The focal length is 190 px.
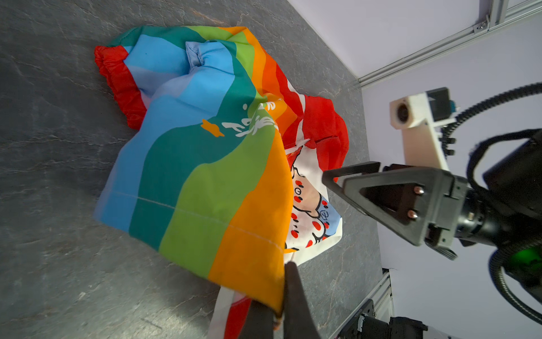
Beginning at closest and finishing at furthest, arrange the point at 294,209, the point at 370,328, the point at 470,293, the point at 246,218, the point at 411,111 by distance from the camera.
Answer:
the point at 246,218
the point at 411,111
the point at 294,209
the point at 370,328
the point at 470,293

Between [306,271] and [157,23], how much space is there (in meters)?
0.427

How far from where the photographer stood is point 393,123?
22.5cm

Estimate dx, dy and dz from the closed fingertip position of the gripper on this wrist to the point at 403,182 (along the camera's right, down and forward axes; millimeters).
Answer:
(117, -38, 78)

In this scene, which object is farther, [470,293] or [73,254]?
[470,293]

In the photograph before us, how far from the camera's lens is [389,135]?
0.739m

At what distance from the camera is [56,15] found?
16.6cm

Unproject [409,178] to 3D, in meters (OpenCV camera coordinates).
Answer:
(0.121, 0.009, 0.170)

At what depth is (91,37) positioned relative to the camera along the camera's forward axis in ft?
0.595

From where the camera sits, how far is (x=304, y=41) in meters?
0.488

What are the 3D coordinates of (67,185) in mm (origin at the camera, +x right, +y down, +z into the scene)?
(-172, 14, 157)

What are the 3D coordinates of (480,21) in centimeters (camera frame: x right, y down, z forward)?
(63.1, -42.0, 58.0)

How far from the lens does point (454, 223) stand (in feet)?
0.550

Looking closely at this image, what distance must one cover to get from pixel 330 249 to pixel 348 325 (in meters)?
0.171

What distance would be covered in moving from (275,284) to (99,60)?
8.99 inches

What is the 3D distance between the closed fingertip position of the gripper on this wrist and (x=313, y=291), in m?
0.338

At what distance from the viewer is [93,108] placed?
6.91 inches

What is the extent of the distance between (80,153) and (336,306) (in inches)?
19.72

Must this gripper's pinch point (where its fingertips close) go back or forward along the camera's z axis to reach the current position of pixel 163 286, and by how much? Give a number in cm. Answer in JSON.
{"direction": "forward", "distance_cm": 10.1}

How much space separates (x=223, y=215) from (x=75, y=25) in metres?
0.232

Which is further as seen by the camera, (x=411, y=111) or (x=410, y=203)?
(x=411, y=111)

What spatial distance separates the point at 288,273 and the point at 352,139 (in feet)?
2.037

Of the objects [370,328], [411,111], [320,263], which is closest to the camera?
[411,111]

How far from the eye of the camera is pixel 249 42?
0.942 feet

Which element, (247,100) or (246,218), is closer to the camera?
(246,218)

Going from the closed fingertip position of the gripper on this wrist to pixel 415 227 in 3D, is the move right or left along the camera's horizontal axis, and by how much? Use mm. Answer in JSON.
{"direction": "right", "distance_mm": 127}

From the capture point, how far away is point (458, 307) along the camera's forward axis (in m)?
0.589
